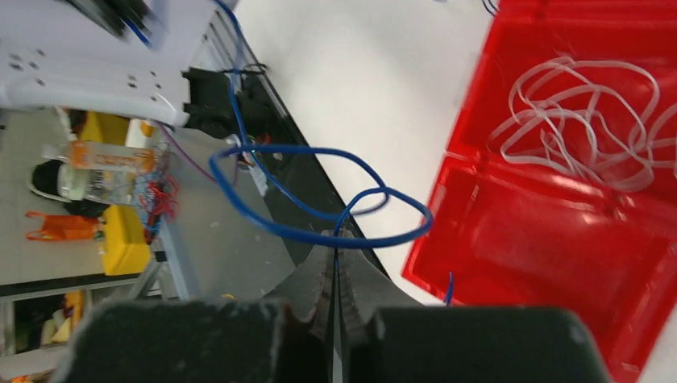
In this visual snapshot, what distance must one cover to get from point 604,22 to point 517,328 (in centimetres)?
28.6

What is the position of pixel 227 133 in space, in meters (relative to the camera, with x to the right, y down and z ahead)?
(-0.176, -0.092, 0.553)

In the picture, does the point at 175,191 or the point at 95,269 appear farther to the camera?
the point at 95,269

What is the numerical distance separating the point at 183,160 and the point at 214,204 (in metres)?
0.18

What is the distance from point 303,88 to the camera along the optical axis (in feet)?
1.76

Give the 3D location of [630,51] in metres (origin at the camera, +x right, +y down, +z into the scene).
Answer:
(0.217, -0.104, 0.256)

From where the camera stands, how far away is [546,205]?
31.4 cm

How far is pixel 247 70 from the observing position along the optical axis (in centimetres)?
62.4

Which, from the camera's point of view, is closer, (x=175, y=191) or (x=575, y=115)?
(x=575, y=115)

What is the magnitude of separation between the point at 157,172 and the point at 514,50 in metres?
0.82

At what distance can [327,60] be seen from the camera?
19.99 inches

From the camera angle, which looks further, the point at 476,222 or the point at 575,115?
the point at 476,222

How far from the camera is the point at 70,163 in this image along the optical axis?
0.77 metres

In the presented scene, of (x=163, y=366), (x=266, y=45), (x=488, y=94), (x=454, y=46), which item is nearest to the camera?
(x=163, y=366)

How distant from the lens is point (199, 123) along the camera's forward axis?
20.33 inches

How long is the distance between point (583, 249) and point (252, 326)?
0.34m

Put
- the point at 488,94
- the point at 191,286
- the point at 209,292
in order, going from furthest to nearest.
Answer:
1. the point at 191,286
2. the point at 209,292
3. the point at 488,94

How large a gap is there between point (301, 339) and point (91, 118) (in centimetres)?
337.0

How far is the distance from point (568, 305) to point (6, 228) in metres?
2.99

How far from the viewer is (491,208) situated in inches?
13.59

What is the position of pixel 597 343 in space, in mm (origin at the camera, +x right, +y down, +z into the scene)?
(201, 118, 265)

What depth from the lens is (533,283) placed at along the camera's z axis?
1.041 feet

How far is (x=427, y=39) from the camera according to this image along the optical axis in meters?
0.40
